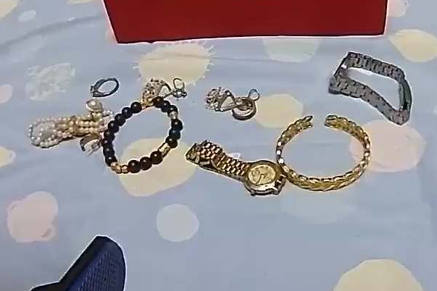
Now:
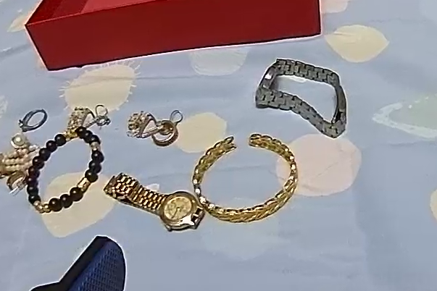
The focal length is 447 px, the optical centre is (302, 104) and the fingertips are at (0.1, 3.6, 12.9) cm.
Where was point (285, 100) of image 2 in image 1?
[357, 89]
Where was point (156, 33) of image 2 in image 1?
[229, 18]
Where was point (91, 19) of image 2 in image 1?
out of view
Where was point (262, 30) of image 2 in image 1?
[330, 25]
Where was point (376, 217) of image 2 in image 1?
out of view
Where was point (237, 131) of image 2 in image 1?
[313, 111]
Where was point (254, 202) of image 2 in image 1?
[332, 173]
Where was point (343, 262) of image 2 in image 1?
[411, 229]
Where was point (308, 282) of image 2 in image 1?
[381, 245]
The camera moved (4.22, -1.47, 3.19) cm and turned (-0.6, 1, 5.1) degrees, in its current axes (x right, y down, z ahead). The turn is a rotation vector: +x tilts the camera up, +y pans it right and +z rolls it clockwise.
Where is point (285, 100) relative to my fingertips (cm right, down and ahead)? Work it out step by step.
Match in image 1: (357, 89)
Lens distortion: small
With the camera's turn undone = (357, 89) rotated by (0.6, -1, -5.1) degrees = (347, 80)
Disparity in x = 347 - 285 = 62 px
Pixels from centre = 347 - 302 = 45 px
Depth = (focal length * move right - pixels from centre * move ahead) / disparity = (447 * 4.22 - 45 * 3.19) / 62 = (1886.34 - 143.55) / 62 = 1742.79 / 62 = 28.1 cm
Right of the camera = (x - centre x) * depth / focal length = (285 - 302) * 28.1 / 447 = -1.1 cm
Down from the camera = (y - centre y) * depth / focal length = (100 - 104) * 28.1 / 447 = -0.3 cm
From the fingertips = (right, down, depth) - fingertips = (-1.1, -0.3, 28.1) - (0.1, 3.6, 12.9) = (-1.2, -3.9, 15.2) cm
Between the fingers? no
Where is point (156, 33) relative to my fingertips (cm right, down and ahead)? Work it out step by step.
Match in image 1: (229, 18)
Lens distortion: too large to triangulate
Estimated depth ~ 32.5 cm
Right of the camera ~ -11.1 cm
Down from the camera ~ -5.4 cm
From the fingertips = (right, down, depth) - fingertips = (-11.1, -5.4, 32.5) - (0.1, 3.6, 12.9) = (-11.2, -9.0, 19.6) cm
Between the fingers? no
